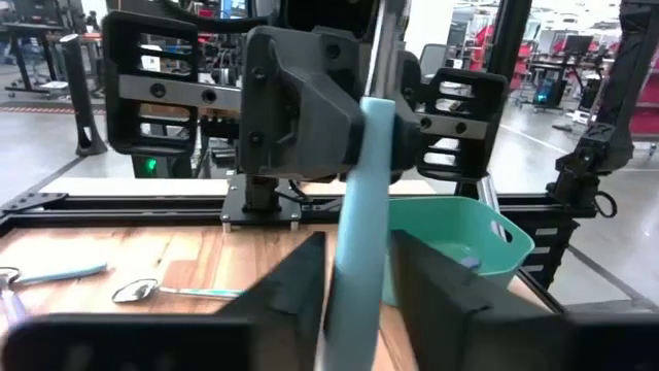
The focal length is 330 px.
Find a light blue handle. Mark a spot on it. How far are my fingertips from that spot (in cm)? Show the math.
Where the fingertips would meet: at (362, 246), depth ≈ 11.0 cm
Light blue handle: at (353, 305), depth ≈ 8.5 cm
Forward = object depth - fingertip depth = 8.5 - 11.0 = -2.5 cm
Right of the fingertips ≈ -0.5 cm
Down from the fingertips ≈ 1.1 cm
Distance = √(forward² + right² + down²) = √((-2.5)² + (-0.5)² + 1.1²) = 2.8 cm
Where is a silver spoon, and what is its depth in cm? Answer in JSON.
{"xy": [138, 290], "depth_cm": 39.6}
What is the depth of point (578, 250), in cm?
210.5
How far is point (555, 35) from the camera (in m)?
4.876
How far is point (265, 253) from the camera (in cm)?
48.2
